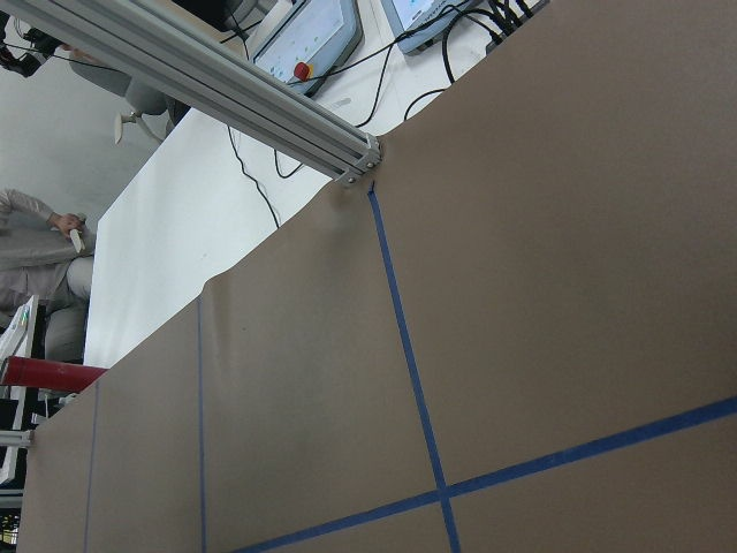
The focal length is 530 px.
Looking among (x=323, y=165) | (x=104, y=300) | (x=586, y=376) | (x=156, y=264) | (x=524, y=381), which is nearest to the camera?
(x=586, y=376)

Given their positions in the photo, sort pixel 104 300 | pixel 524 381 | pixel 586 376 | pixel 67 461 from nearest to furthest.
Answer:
pixel 586 376, pixel 524 381, pixel 67 461, pixel 104 300

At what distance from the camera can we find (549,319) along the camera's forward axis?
0.440 metres

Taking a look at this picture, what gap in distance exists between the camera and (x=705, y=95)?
39.7 cm

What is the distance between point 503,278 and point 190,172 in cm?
102.0

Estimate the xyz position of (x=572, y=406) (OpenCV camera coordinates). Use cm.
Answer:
(15.6, 10.1, 40.9)

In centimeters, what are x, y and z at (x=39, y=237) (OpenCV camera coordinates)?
(-149.9, -16.7, 241.3)

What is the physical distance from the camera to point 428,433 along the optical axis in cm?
49.5

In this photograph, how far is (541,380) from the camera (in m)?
0.432

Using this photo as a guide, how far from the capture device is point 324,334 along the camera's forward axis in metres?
0.635

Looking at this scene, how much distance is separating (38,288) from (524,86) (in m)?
2.452

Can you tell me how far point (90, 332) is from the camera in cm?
150.0

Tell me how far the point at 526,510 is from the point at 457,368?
0.131 meters

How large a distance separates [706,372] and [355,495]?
0.342 meters

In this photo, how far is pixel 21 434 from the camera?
4.188 ft

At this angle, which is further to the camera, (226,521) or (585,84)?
(226,521)

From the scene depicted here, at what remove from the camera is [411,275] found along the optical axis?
0.560 m

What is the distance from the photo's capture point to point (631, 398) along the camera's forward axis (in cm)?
38.1

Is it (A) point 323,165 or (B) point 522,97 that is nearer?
(B) point 522,97

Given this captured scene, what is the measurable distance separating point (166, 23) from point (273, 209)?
53.8cm

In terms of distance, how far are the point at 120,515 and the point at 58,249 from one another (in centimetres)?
189.1

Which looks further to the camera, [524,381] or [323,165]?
[323,165]

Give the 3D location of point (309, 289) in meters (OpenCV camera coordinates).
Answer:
(-0.077, 0.019, 0.676)
